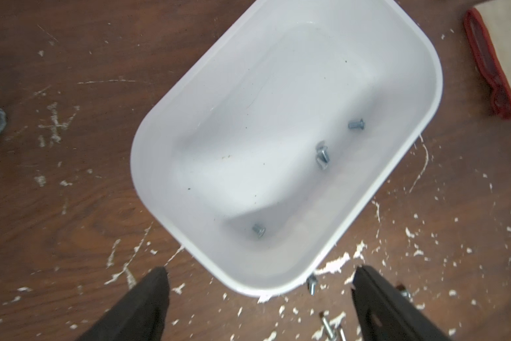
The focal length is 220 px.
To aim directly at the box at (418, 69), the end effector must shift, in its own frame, up.
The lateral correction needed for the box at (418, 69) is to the right.
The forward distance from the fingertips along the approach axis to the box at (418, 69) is 0.140 metres.
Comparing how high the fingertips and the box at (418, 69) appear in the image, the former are lower.
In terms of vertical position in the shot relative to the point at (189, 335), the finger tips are further up.
